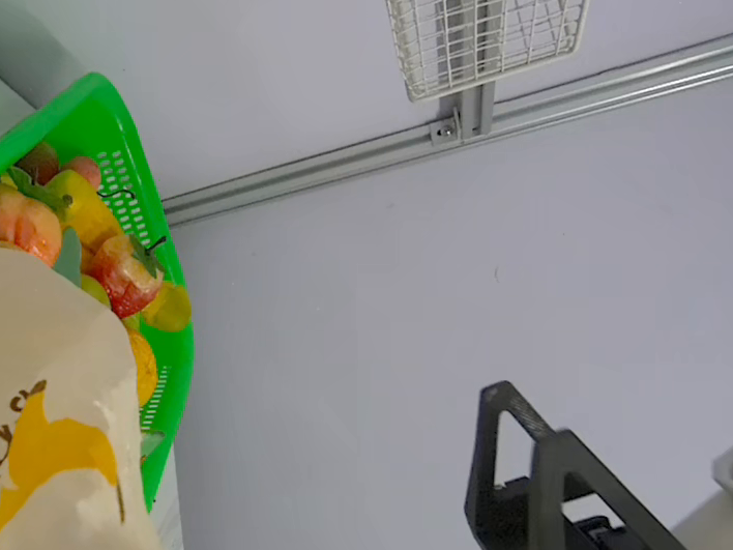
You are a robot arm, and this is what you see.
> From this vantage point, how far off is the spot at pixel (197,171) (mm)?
approx. 881 mm
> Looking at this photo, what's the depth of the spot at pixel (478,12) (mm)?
approx. 669 mm
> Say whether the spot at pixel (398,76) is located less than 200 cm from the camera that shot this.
yes
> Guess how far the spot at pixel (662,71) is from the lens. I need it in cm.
approx. 90 cm
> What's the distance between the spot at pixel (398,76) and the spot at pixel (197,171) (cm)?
approx. 25 cm
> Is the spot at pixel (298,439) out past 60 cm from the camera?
yes
